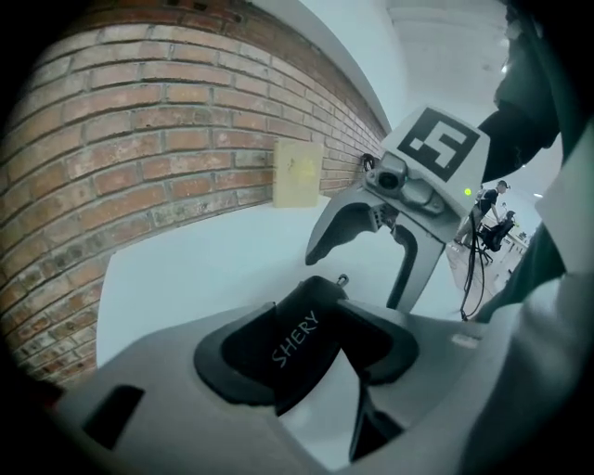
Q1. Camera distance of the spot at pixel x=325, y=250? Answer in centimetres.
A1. 17.5

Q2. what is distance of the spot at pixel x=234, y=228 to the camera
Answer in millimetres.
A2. 335

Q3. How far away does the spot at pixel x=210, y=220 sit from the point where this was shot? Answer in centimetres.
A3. 35.9

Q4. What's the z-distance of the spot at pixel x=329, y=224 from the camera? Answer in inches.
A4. 6.1

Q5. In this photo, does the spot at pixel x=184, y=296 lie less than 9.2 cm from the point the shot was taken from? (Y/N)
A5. N.

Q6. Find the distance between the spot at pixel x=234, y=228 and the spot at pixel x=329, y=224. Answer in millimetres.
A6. 270

